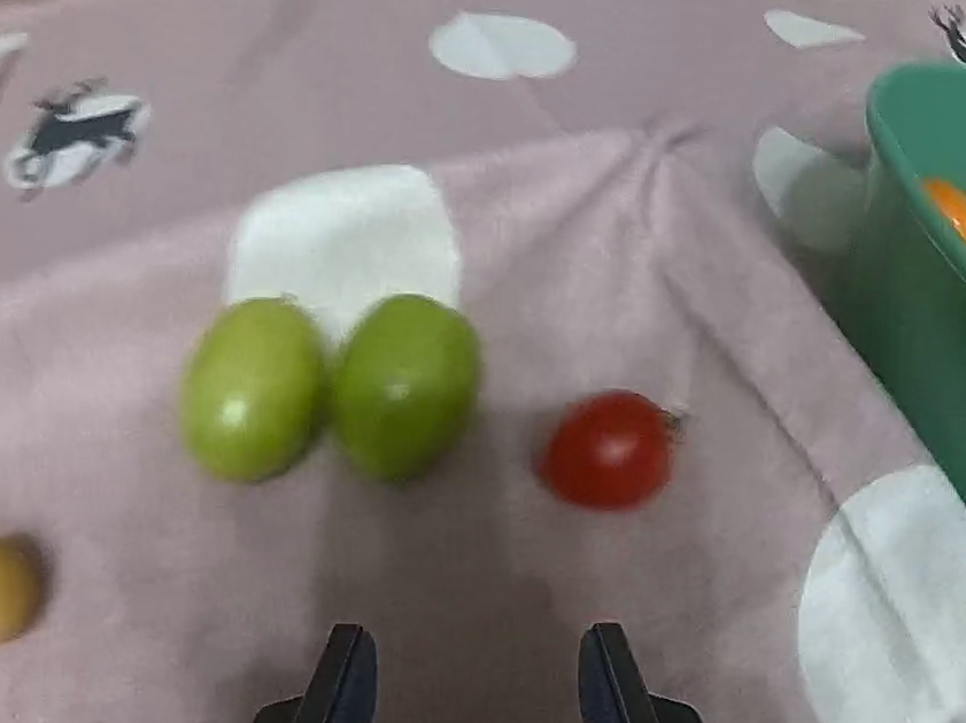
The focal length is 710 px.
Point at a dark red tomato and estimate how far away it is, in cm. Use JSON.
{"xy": [609, 450], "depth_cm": 15.6}
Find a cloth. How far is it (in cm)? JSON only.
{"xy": [354, 5], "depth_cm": 30.9}
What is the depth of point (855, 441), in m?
0.152
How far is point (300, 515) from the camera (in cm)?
16.6
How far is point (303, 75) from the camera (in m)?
0.272
